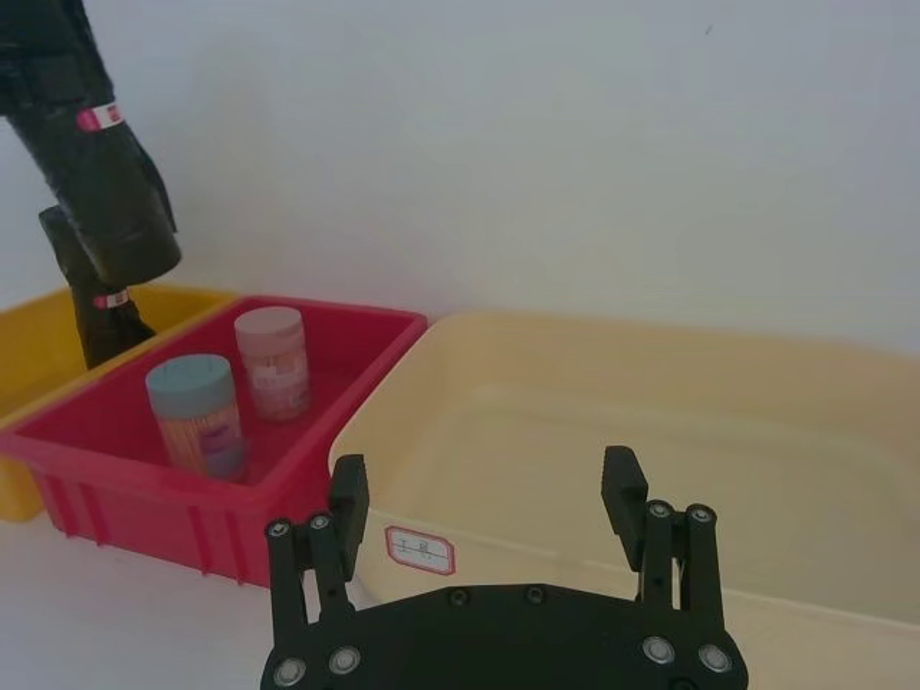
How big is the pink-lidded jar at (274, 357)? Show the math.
Physical size ≈ 8.7 cm
Edges: (265, 308), (287, 418)
Size in the image = sqrt((287 - 265)^2 + (418 - 308)^2) = 112 px
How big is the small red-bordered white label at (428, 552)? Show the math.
Physical size ≈ 3.0 cm
Edges: (387, 542), (455, 560)
Size in the image = sqrt((455 - 387)^2 + (560 - 542)^2) = 70 px
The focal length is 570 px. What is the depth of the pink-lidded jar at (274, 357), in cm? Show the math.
Depth = focal length * physical size / size in the image = 570 * 8.7 / 112 = 44.3 cm
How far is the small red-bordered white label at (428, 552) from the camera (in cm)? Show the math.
Depth = focal length * physical size / size in the image = 570 * 3.0 / 70 = 24.4 cm
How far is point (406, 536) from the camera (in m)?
0.234
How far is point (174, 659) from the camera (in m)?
0.274
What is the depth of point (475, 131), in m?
0.409
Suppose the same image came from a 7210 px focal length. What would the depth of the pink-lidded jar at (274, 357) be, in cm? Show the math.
Depth = focal length * physical size / size in the image = 7210 * 8.7 / 112 = 560.1 cm
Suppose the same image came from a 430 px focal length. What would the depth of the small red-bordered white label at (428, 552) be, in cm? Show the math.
Depth = focal length * physical size / size in the image = 430 * 3.0 / 70 = 18.4 cm
